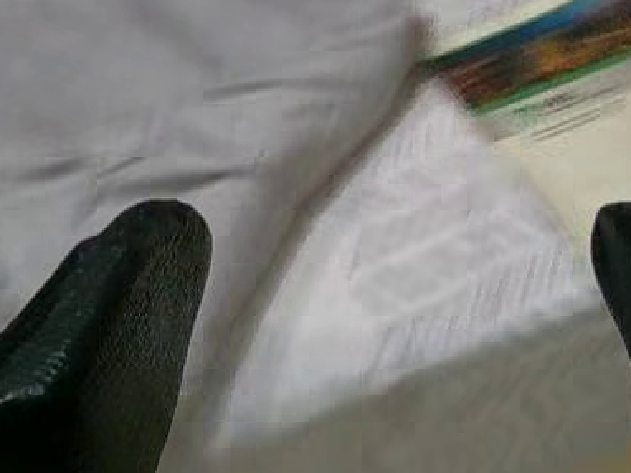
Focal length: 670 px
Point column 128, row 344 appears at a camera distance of 7.5 centimetres.
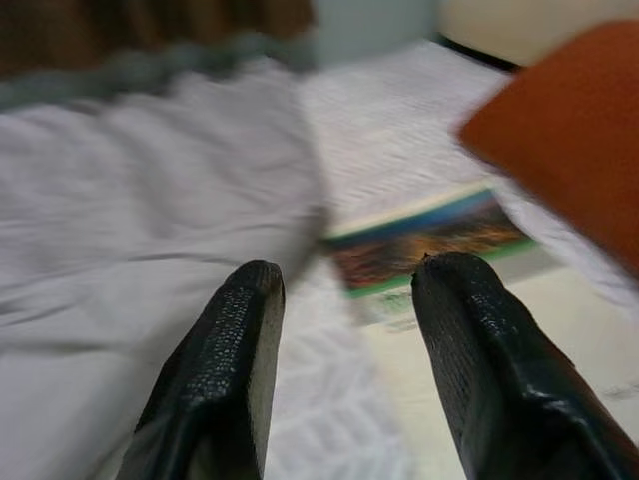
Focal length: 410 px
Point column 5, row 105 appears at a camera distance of 89.9 centimetres.
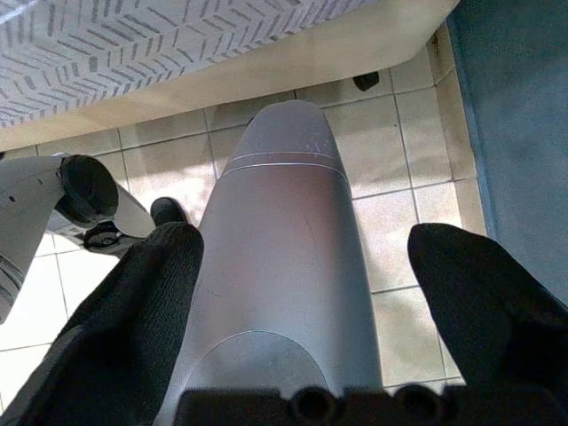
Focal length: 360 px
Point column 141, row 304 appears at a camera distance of 6.5 centimetres.
